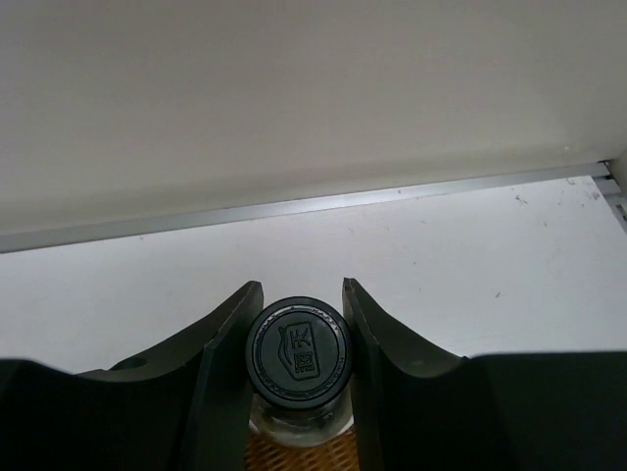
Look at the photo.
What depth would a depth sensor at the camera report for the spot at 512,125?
17.2 in.
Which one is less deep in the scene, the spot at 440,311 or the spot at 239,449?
The spot at 239,449.
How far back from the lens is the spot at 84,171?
15.4 in.
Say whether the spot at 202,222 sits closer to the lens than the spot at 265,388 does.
No.
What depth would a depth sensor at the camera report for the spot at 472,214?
18.8 in.
